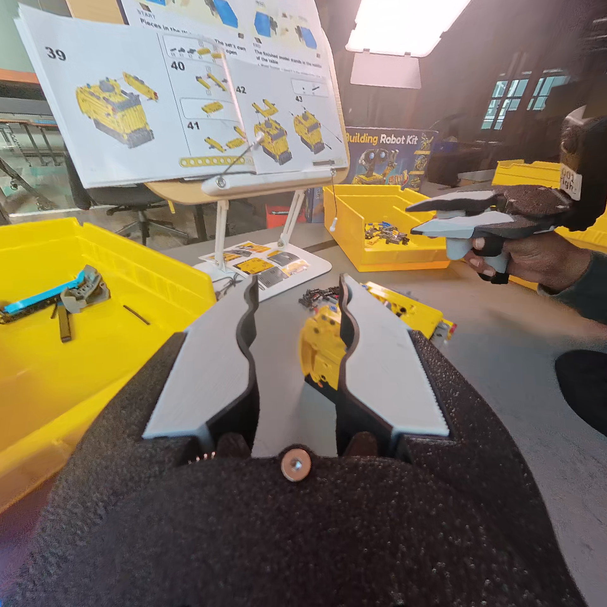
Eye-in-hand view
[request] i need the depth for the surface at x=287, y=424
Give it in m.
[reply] The surface at x=287, y=424 sits about 0.234 m away.
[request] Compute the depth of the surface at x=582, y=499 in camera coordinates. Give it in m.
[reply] Somewhere near 0.194 m.
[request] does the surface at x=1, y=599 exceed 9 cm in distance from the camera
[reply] yes
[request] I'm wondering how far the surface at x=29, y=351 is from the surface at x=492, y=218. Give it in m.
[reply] Around 0.533 m.
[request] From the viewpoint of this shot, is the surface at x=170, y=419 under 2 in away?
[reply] no
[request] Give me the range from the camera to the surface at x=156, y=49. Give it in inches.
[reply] Estimated at 9.7 in.
